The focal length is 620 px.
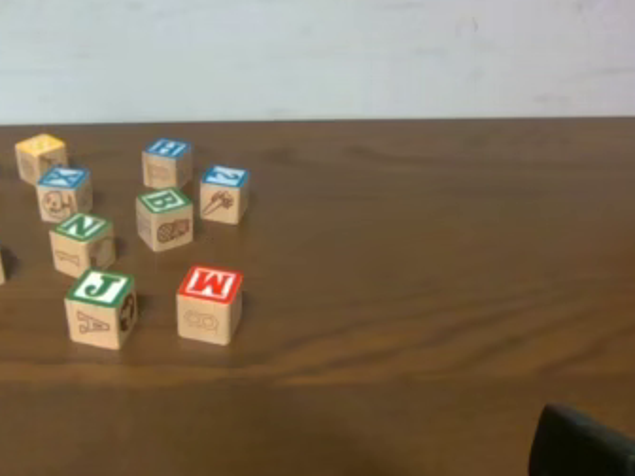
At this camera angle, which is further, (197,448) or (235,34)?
(235,34)

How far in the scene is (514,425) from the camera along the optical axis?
0.315 m

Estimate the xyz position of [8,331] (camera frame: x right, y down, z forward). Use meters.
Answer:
(-0.175, 0.053, 0.324)

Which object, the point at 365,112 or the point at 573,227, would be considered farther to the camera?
the point at 365,112

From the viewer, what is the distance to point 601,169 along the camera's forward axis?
0.586m

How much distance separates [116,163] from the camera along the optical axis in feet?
1.676

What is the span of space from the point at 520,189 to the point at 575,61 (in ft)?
0.692

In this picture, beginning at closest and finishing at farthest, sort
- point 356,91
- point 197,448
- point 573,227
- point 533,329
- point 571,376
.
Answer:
point 197,448
point 571,376
point 533,329
point 573,227
point 356,91

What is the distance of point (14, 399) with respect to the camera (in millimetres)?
285

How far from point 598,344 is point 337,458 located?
17.8cm

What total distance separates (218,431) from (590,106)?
573 millimetres

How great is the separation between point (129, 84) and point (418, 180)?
0.283 m

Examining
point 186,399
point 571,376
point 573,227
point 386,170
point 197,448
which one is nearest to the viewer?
point 197,448

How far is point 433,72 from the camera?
637mm

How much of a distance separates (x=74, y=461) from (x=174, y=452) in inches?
1.80

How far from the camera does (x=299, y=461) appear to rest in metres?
0.280

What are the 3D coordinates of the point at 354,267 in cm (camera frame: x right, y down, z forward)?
(2.2, 2.0, 41.7)

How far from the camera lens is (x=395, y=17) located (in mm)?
600

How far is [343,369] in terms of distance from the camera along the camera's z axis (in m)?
0.333

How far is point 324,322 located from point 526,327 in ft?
0.385

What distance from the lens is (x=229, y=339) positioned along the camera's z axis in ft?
1.115

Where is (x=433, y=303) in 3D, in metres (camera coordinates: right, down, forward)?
(0.068, 0.040, 0.392)

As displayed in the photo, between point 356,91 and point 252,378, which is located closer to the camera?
point 252,378
